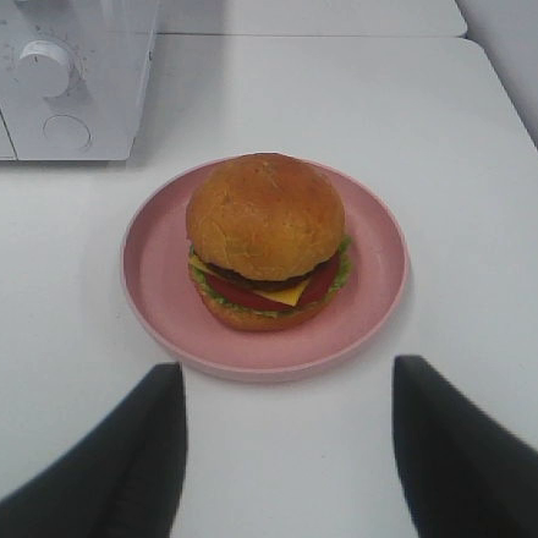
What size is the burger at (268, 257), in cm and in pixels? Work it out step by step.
True size ≈ 11.5 cm
Endpoints: (263, 153), (273, 329)
Apparent size = √((273 − 263)² + (329 − 153)²) = 176 px
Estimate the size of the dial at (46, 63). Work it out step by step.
True size ≈ 3.9 cm
Endpoints: (35, 92), (55, 42)
Apparent size = √((55 − 35)² + (92 − 42)²) = 54 px
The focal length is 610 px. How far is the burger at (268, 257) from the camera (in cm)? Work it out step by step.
Depth = focal length × true size ÷ apparent size = 610 × 11.5 ÷ 176 = 39.9 cm
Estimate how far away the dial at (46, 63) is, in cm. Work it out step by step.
Depth = focal length × true size ÷ apparent size = 610 × 3.9 ÷ 54 = 44.1 cm
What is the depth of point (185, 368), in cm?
40.1
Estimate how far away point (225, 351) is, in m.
0.401
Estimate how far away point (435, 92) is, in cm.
63.6
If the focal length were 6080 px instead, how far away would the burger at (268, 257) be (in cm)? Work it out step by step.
Depth = focal length × true size ÷ apparent size = 6080 × 11.5 ÷ 176 = 397.3 cm
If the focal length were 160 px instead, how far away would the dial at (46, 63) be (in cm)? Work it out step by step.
Depth = focal length × true size ÷ apparent size = 160 × 3.9 ÷ 54 = 11.6 cm
